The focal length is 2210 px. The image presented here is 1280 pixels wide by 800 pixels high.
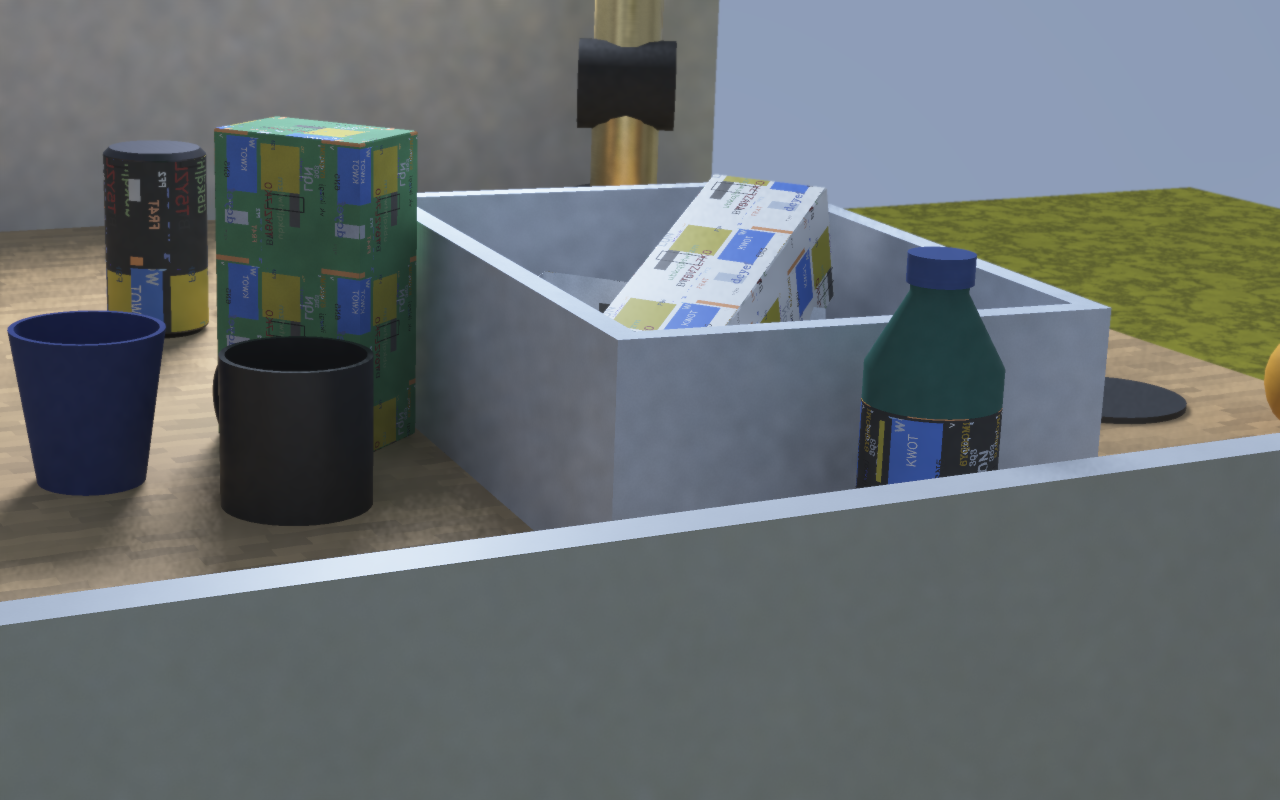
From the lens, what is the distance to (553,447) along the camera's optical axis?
106.1cm

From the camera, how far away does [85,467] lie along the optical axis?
1117mm

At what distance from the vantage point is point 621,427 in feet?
3.241

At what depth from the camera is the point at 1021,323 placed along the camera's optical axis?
1058 mm

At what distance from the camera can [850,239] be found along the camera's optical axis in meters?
1.288

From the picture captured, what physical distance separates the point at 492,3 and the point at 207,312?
56.4 centimetres

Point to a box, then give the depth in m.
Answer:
[322, 245], 1.182 m

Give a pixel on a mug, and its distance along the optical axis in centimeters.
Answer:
(295,430), 107.6 centimeters

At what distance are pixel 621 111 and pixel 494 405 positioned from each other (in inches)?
28.31

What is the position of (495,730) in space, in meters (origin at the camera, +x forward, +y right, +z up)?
(0.749, -0.049, -0.112)

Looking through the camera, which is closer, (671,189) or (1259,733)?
(1259,733)

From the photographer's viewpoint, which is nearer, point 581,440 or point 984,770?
point 984,770

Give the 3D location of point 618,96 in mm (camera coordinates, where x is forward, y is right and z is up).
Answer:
(1805, -18, 247)

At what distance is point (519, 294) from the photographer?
1.090m

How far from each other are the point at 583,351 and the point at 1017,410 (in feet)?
0.713

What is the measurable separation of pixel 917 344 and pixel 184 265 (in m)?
0.647

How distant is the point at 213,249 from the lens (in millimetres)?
1740

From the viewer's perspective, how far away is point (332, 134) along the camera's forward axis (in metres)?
1.186

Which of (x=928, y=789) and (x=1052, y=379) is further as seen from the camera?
(x=1052, y=379)
